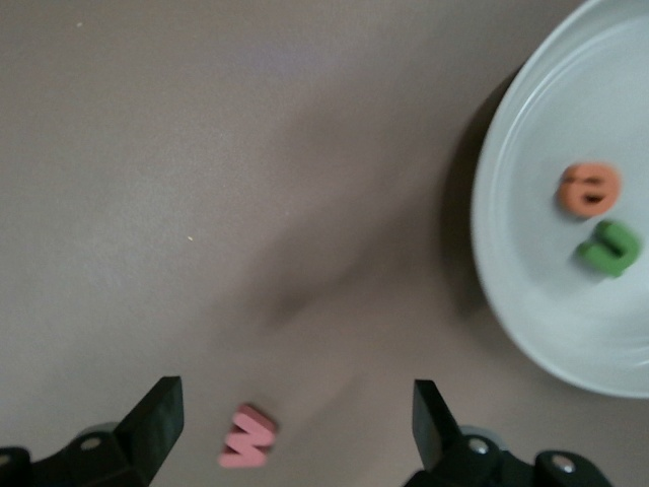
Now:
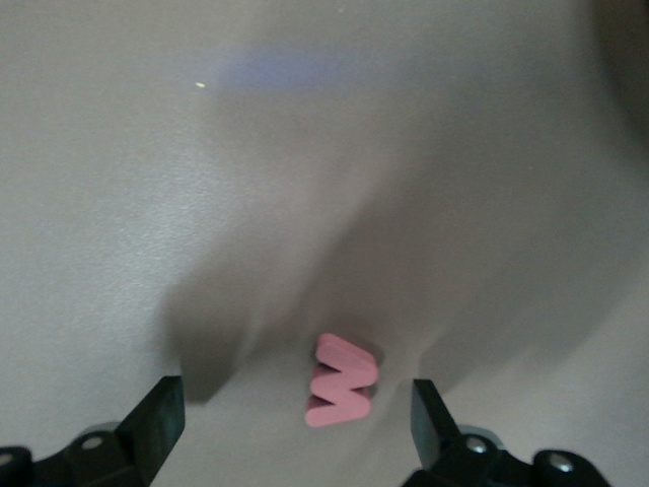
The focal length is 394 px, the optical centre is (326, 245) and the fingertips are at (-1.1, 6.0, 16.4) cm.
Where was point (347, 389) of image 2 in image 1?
[251, 445]
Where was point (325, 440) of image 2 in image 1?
[231, 477]
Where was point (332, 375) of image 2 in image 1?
[242, 435]
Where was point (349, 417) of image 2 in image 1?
[250, 465]
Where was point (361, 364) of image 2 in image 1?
[263, 431]
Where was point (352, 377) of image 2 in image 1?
[256, 438]
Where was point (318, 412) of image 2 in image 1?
[229, 458]
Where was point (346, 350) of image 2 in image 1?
[254, 420]
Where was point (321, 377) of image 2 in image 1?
[234, 435]
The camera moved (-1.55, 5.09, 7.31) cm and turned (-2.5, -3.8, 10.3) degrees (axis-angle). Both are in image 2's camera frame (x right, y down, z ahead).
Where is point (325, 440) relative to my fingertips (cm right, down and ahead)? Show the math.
Match in image 1: (231, 477)
Lens distortion: small
With the camera's turn undone = (231, 477) rotated by (2.5, 3.8, -10.3) degrees = (300, 463)
Disparity in x = 300 - 325 = -25 px
Pixels from centre = 300 - 326 = -26 px
Depth = (focal length × move right - pixels from centre × move ahead) / disparity = (394 × (-1.55) - (-26) × 7.31) / (-25) = (-610.7 - (-190.06)) / (-25) = -420.64 / (-25) = 16.8 cm
Right of the camera = (x - centre x) × depth / focal length = (325 - 326) × 16.8 / 394 = 0.0 cm
Down from the camera = (y - centre y) × depth / focal length = (440 - 245) × 16.8 / 394 = 8.3 cm
Offset = (right, down, depth) - fingertips = (0.0, 8.3, 16.8) - (-1.1, 6.0, 16.4) = (1.1, 2.3, 0.4) cm
Is that point where the fingertips would close? no
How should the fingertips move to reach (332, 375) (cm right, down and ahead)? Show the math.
Match in image 1: (242, 435)
Lens distortion: small
With the camera's turn undone = (242, 435) rotated by (2.5, 3.8, -10.3) degrees = (303, 422)
Disparity in y = 422 - 375 = 47 px
Pixels from centre = 422 - 245 = 177 px
Depth = (focal length × move down - pixels from centre × move ahead) / disparity = (394 × 5.09 - 177 × 7.31) / 47 = (2005.46 - 1293.87) / 47 = 711.59 / 47 = 15.1 cm
Right of the camera = (x - centre x) × depth / focal length = (332 - 326) × 15.1 / 394 = 0.2 cm
Down from the camera = (y - centre y) × depth / focal length = (375 - 245) × 15.1 / 394 = 5.0 cm
Offset = (right, down, depth) - fingertips = (0.2, 5.0, 15.1) - (-1.1, 6.0, 16.4) = (1.3, -1.0, -1.3) cm
Is that point where the fingertips would close? yes
